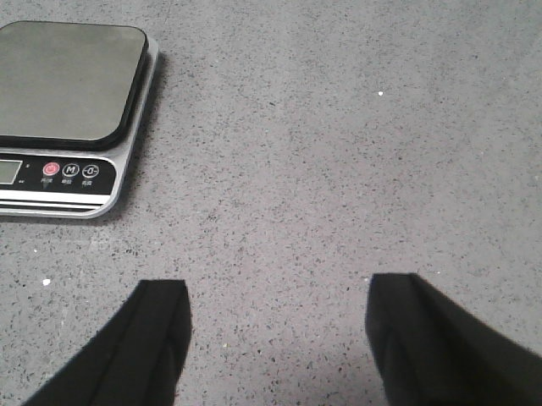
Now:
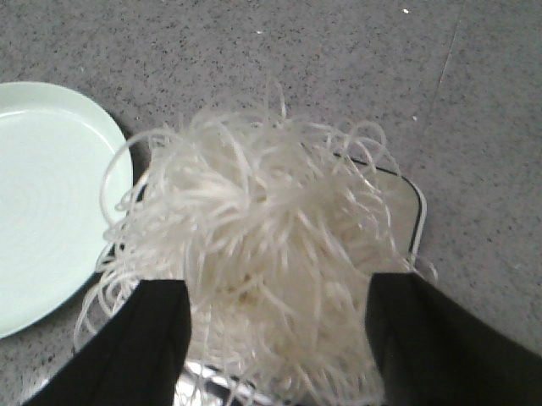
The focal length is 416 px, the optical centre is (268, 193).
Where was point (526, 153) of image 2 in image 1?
[234, 21]
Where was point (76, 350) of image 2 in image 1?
out of view
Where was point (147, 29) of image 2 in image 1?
out of view
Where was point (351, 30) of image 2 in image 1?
out of view
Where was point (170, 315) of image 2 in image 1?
on the gripper
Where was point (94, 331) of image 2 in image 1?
out of view
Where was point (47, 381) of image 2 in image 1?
out of view
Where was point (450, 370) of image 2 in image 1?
on the gripper
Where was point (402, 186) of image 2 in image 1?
[135, 31]
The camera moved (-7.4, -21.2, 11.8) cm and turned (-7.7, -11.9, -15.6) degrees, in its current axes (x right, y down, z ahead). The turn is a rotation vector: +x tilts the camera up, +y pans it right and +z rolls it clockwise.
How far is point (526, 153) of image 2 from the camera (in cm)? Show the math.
Match in image 1: (234, 21)
Lens distortion: small
With the camera's turn undone = (234, 21) rotated by (7.7, 11.9, 15.6) degrees = (380, -43)
Parallax in y = -43 - 153 = -196 px
Pixels from centre = -43 - 193 = -236 px
Depth = (focal length × move down - pixels from centre × move ahead) / parallax = (416 × (-21.2) - (-236) × 11.8) / (-196) = (-8819.2 - (-2784.8)) / (-196) = -6034.4 / (-196) = 30.8 cm
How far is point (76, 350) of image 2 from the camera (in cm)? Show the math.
Match in image 1: out of view, so can't triangulate
Depth by eye ≈ 24.6 cm
